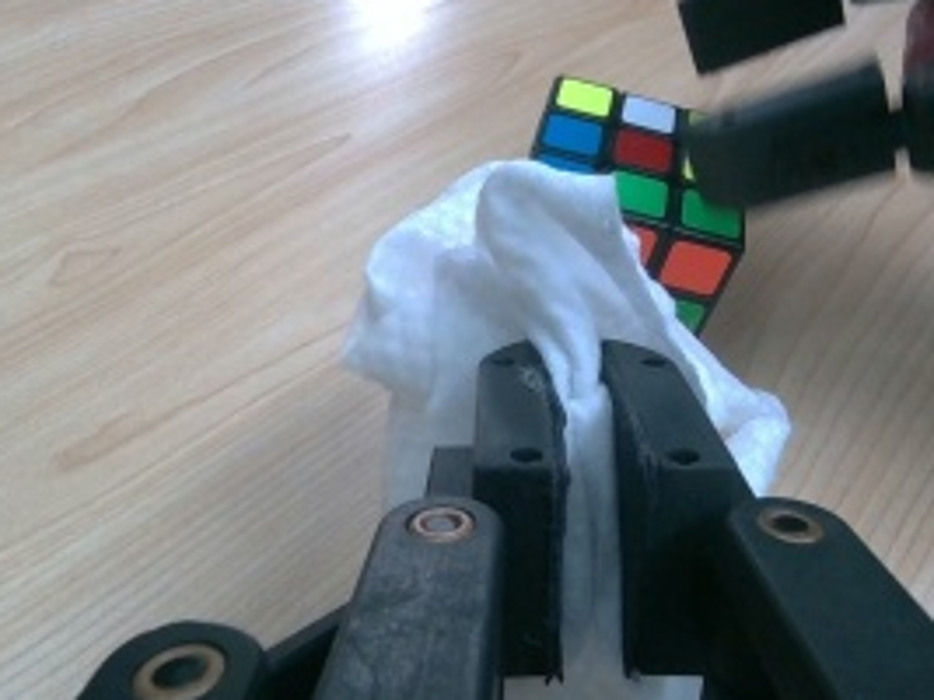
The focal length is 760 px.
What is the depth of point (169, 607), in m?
0.164
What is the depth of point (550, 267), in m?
0.100
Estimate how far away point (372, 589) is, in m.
0.062
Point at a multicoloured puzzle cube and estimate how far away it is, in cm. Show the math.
Location: (606, 131)
Endpoints: (561, 78), (733, 267)
Size in the image = sqrt((733 - 561)**2 + (267 - 78)**2) = 256 px
Actual size ~ 6.9 cm
Depth = focal length * actual size / size in the image = 760 * 6.9 / 256 = 20.5 cm
